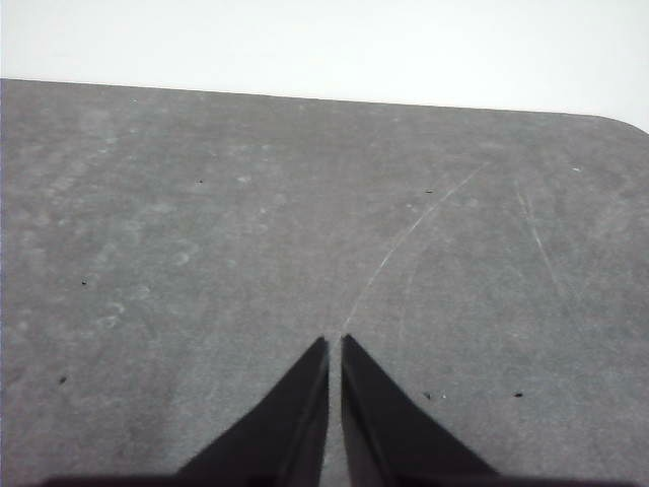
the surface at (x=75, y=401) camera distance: 234 mm
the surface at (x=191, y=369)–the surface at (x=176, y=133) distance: 356 mm
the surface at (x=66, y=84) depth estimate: 647 mm
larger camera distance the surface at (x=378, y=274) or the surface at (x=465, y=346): the surface at (x=378, y=274)
